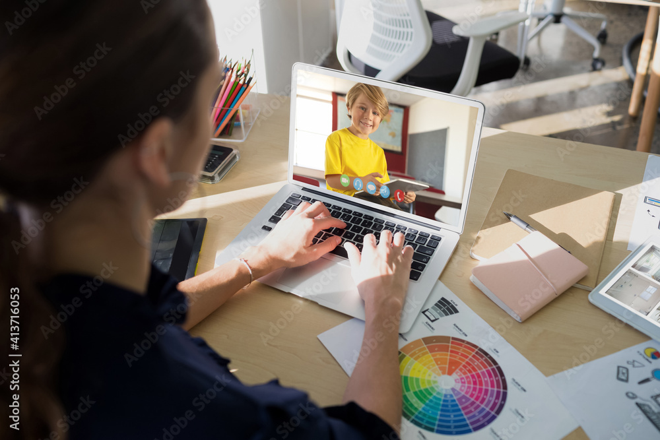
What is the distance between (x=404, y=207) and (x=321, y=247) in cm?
19

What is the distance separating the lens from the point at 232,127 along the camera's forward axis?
4.51 feet

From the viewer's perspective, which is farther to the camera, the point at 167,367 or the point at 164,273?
the point at 164,273

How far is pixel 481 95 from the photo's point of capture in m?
2.94

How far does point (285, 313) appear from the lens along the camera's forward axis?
88 cm

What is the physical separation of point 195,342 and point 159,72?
36 cm

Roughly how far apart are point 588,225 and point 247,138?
86cm

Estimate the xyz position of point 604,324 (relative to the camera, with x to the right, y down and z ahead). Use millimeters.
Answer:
(462, 175, 834)

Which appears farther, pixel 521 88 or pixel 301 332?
pixel 521 88

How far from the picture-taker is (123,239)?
549mm

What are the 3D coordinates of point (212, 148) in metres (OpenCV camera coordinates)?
(-0.30, -0.18, 1.27)

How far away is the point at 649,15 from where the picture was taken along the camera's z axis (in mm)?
2410

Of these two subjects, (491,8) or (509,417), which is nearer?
(509,417)

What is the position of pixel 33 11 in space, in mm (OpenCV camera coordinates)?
(-256, -180, 429)

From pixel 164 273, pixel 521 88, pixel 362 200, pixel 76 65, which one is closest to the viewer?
pixel 76 65

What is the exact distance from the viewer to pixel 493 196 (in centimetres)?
111

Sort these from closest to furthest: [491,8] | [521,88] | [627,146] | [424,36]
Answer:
[424,36], [627,146], [521,88], [491,8]

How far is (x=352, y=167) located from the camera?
1042mm

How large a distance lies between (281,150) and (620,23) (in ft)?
10.7

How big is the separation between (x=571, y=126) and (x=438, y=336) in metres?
2.25

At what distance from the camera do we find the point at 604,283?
876mm

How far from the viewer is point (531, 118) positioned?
2.73m

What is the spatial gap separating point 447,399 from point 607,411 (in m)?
0.22
